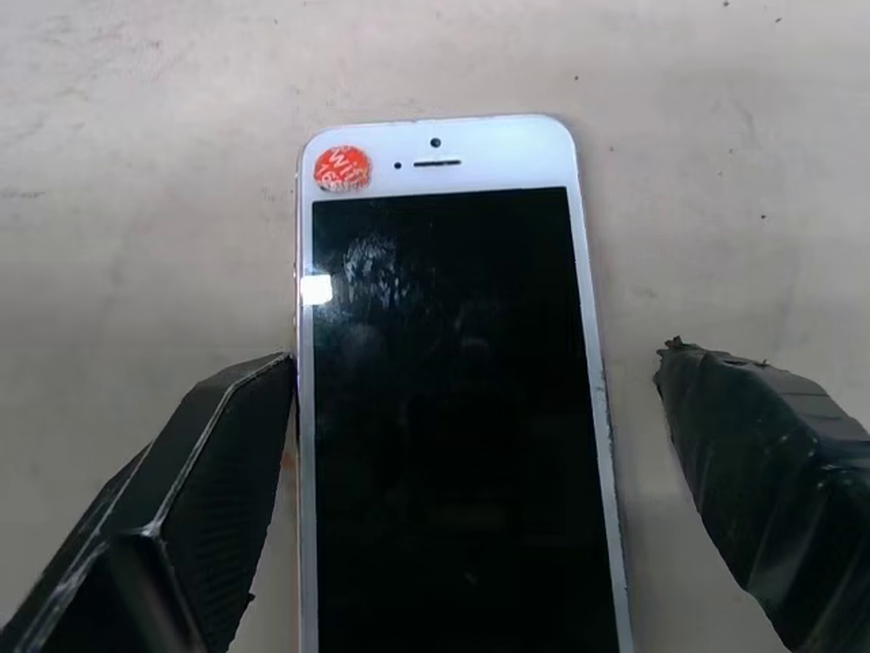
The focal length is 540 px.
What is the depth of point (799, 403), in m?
0.067
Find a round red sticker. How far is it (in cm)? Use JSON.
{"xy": [343, 169], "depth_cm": 10.5}
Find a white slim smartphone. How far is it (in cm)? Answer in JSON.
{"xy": [409, 540], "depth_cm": 8.9}
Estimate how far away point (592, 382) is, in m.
0.095
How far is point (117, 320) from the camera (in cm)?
10.4
